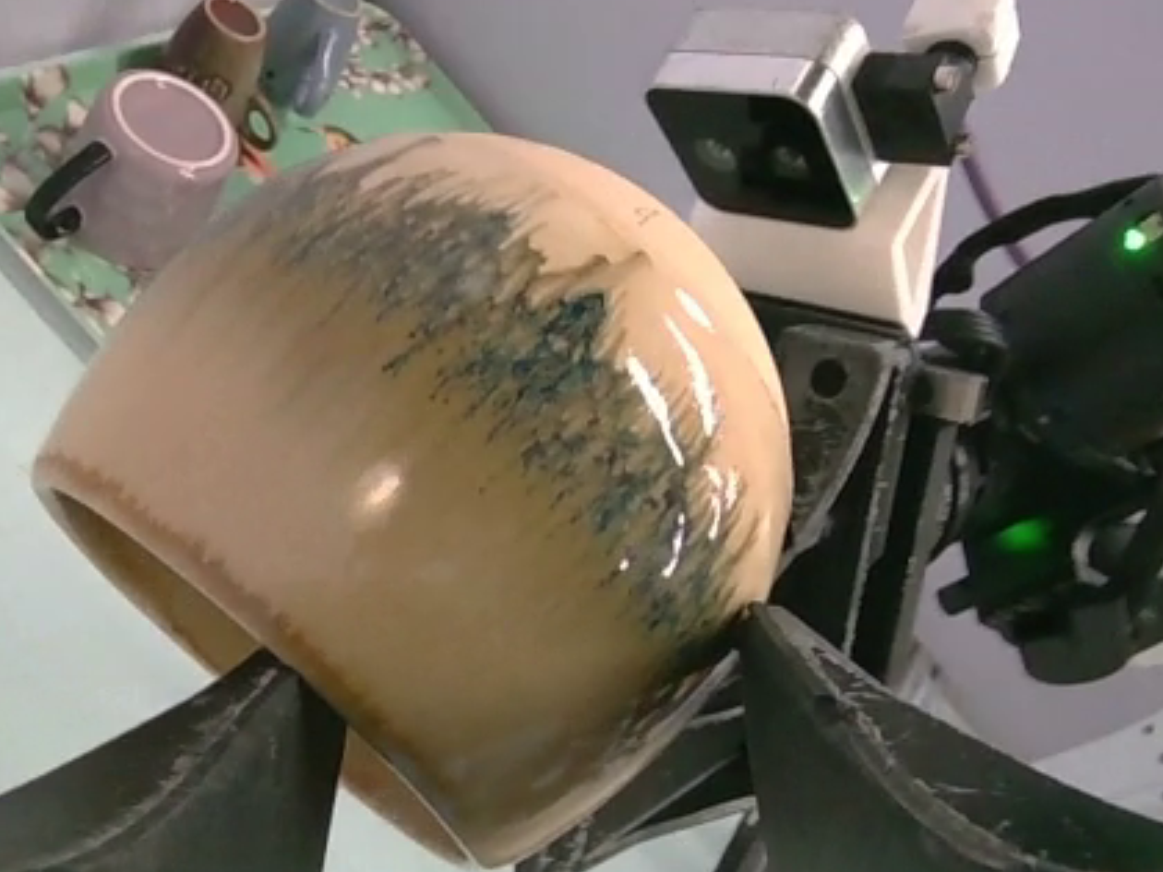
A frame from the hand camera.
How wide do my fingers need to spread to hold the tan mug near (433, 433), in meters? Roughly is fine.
I'd put it at 0.08 m.
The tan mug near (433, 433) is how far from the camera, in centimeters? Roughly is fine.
Somewhere near 12 cm.
